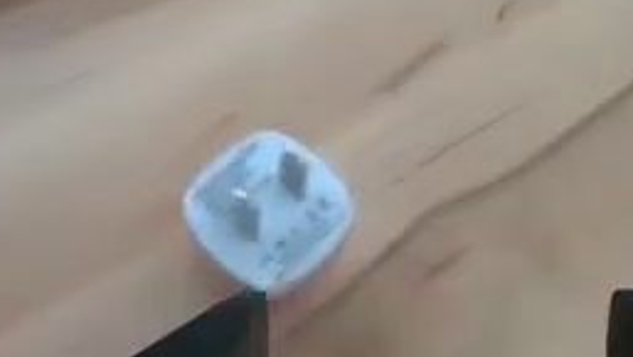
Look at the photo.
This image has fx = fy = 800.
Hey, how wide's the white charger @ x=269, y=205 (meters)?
0.030 meters or so.
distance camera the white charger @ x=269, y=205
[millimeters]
Roughly 157 millimeters.
